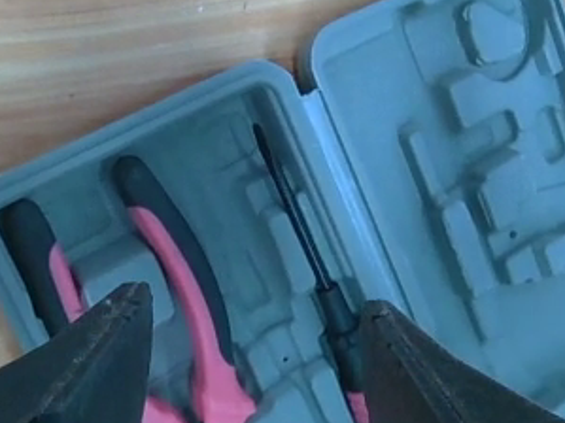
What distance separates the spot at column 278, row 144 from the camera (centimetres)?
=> 26.8
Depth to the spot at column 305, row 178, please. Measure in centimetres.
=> 26.8
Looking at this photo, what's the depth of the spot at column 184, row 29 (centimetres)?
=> 26.9
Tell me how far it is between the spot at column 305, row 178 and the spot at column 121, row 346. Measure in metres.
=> 0.159
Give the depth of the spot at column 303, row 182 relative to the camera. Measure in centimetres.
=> 26.9
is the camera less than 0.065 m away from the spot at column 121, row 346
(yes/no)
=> No
